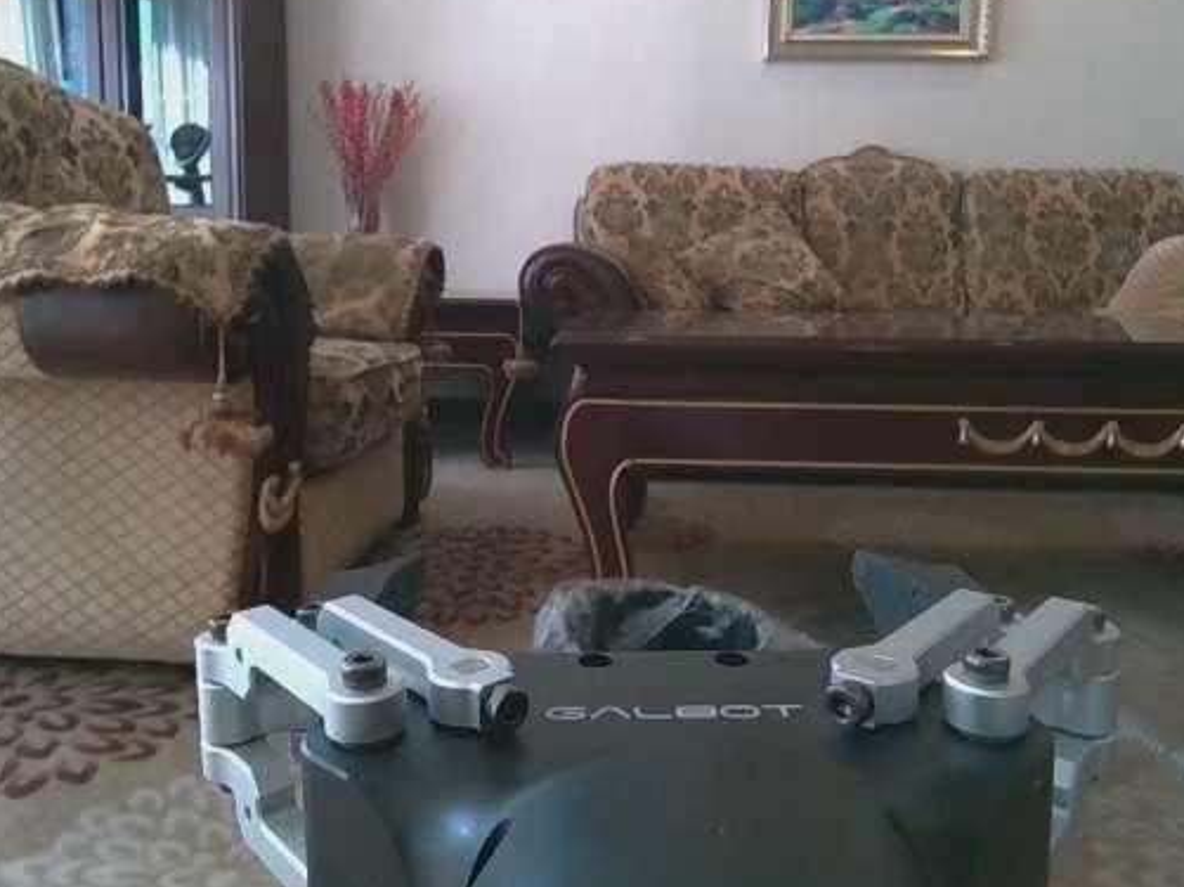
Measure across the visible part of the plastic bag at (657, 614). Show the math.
Real span ≈ 23.3 cm
Edges: (537, 616), (764, 614)
Apparent span = √((764 − 537)² + (616 − 614)²) = 227 px
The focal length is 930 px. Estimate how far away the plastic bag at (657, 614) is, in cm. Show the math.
Distance from the camera = focal length × real span / apparent span = 930 × 23.3 / 227 = 95.5 cm
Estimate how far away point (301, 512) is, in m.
1.44
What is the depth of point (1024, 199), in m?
3.03
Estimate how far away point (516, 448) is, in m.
3.03
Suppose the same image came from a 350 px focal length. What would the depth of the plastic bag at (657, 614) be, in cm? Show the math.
Distance from the camera = focal length × real span / apparent span = 350 × 23.3 / 227 = 35.9 cm
